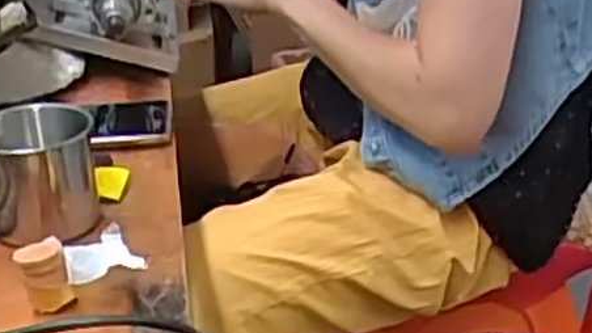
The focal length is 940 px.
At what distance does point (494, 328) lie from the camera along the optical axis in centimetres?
106.3

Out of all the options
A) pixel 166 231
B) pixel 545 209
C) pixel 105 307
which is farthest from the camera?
pixel 545 209

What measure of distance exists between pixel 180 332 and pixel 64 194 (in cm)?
17.1

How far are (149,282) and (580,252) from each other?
63.8cm

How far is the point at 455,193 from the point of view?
0.858m

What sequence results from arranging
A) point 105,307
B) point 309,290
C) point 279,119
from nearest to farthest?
1. point 105,307
2. point 309,290
3. point 279,119

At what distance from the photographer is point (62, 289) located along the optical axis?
0.512 meters

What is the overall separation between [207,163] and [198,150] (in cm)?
2.2

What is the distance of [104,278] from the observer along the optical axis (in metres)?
0.516

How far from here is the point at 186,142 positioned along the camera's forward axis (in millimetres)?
1203

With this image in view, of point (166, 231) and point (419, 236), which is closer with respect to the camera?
point (166, 231)

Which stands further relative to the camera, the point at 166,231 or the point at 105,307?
the point at 166,231

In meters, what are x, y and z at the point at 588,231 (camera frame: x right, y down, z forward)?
(0.324, 0.072, 1.037)

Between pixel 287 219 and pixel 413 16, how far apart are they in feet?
0.760

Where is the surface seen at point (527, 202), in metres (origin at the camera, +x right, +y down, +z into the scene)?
(0.220, 0.034, 0.895)

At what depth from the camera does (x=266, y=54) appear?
190.9 cm

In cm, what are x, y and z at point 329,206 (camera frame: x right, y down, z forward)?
(2.8, 3.4, 79.6)

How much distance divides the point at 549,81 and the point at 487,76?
11.6cm

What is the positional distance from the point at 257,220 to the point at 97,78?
0.207 metres

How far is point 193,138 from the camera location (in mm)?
1204

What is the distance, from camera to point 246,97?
1.201m

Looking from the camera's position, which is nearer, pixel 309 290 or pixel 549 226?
pixel 309 290

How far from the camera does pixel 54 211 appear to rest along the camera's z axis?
1.978 ft
